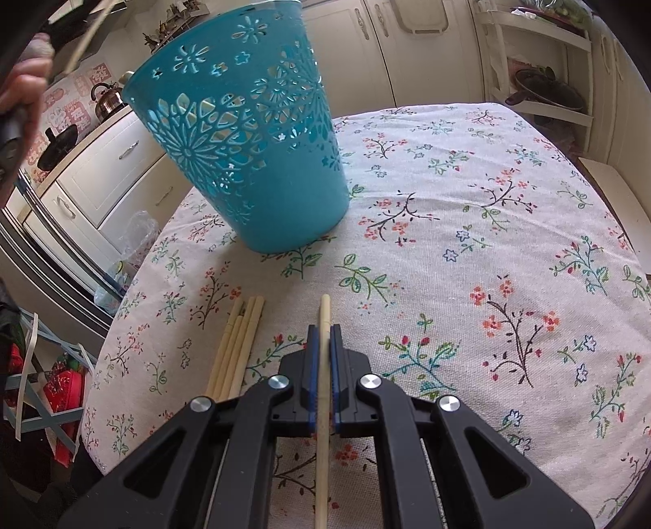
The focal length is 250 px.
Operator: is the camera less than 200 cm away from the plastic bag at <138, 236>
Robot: yes
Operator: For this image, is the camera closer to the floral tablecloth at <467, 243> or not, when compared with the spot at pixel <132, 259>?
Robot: yes
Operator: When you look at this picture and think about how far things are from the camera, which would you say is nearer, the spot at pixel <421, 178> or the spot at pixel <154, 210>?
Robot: the spot at pixel <421, 178>
